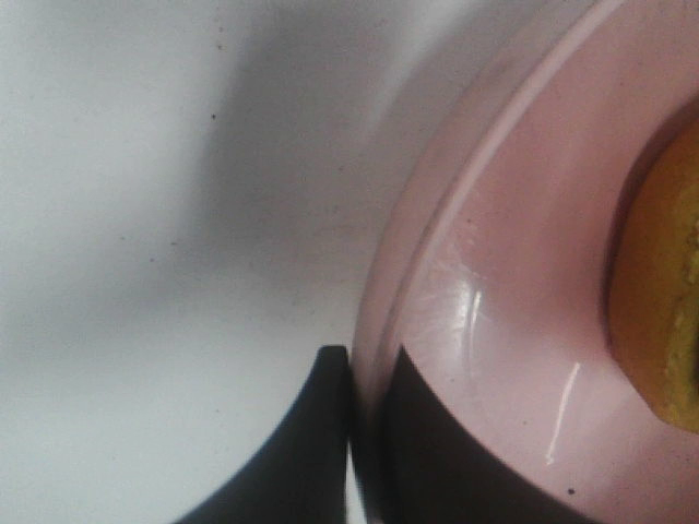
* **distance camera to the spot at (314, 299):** 6.3 inches.
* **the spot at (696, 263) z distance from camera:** 4.7 inches.
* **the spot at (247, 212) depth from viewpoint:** 5.5 inches.
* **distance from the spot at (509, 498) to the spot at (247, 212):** 3.8 inches.
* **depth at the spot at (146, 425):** 6.1 inches.
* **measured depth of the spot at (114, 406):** 5.8 inches.
